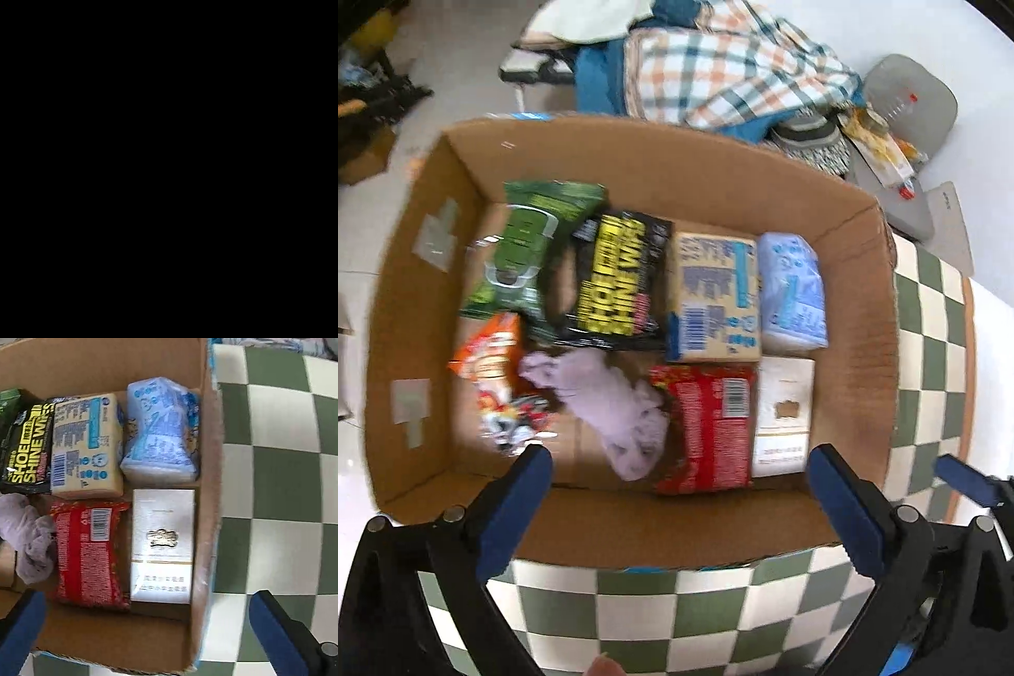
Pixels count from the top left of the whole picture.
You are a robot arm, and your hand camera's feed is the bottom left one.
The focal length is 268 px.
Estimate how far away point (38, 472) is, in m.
0.253
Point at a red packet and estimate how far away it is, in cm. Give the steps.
Location: (88, 554)
Edge pixels: (90, 507), (90, 607)
Size in the image = 607 − 507 = 100 px
Physical size ≈ 8.9 cm
Depth = focal length × physical size / size in the image = 268 × 8.9 / 100 = 23.9 cm
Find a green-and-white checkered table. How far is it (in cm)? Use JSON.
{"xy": [322, 484], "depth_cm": 22.8}
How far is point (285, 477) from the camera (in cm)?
23.7
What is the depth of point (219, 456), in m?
0.142
